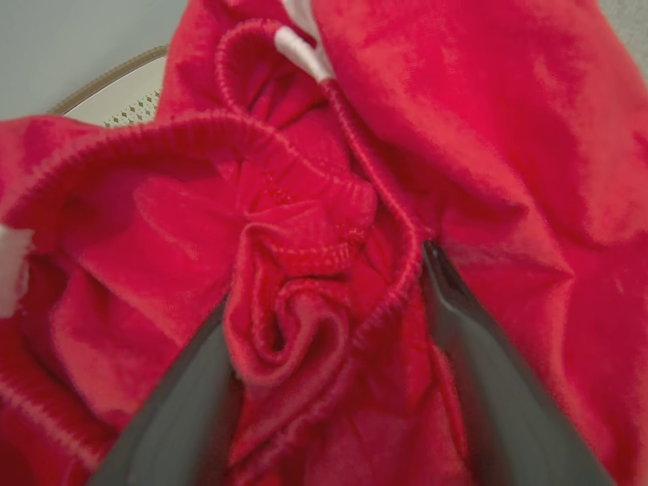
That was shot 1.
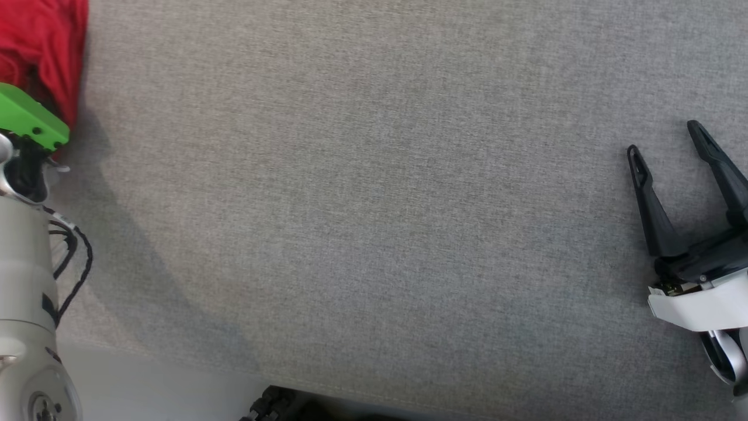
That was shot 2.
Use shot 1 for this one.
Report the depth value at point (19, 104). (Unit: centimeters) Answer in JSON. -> {"estimate_cm": 37.9}
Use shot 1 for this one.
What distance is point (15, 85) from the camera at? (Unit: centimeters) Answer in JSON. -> {"estimate_cm": 36.1}
